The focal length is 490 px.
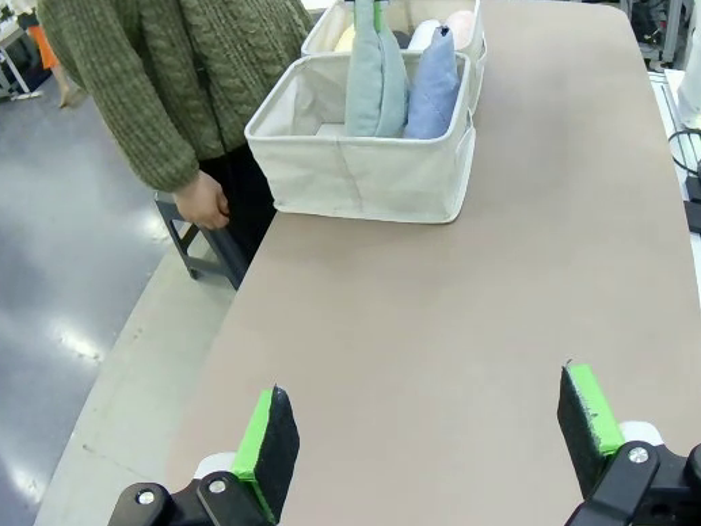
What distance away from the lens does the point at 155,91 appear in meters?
0.637

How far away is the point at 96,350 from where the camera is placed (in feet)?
5.787

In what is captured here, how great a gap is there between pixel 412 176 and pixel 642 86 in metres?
0.528

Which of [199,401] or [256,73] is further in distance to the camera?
[256,73]

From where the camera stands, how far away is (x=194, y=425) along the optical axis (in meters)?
0.546

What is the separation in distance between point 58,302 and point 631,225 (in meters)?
2.216

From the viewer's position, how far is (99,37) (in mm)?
545

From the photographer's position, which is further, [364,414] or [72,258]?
[72,258]

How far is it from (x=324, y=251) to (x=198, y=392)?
24.9cm

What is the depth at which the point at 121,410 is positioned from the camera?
1.568 metres

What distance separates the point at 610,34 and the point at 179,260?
5.710ft

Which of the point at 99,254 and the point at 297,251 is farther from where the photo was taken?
the point at 99,254

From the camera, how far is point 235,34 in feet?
2.382

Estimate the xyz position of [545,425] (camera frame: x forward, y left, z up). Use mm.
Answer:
(464, -200, -169)

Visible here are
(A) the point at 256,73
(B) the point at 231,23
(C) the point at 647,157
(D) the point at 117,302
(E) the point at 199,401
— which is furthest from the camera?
(D) the point at 117,302

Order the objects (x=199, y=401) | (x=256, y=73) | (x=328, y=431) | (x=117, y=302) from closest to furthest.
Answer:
(x=328, y=431), (x=199, y=401), (x=256, y=73), (x=117, y=302)

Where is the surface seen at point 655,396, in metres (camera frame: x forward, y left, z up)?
(0.446, -0.327, -0.147)

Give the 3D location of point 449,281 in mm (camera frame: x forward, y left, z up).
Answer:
(596, -121, -23)

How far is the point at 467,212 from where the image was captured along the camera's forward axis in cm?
65.4

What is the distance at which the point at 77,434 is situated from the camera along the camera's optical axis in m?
1.534

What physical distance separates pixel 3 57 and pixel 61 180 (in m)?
1.988

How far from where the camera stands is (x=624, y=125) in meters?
0.698

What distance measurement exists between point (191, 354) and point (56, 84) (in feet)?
11.379
